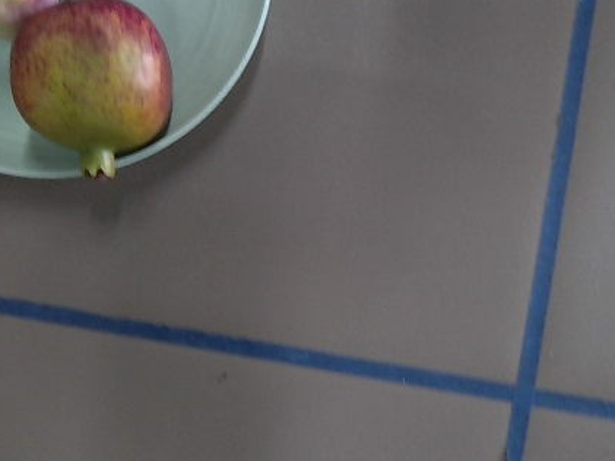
I'd like the distance from the camera to point (593, 171). Tell me briefly.
About 37.3 cm from the camera.
Looking at this photo, what's the depth of point (310, 346)? Tell me briefly.
Looks like 36.7 cm.
Point (367, 168) to point (406, 124), how far? Tell me briefly.
Close to 3.2 cm.
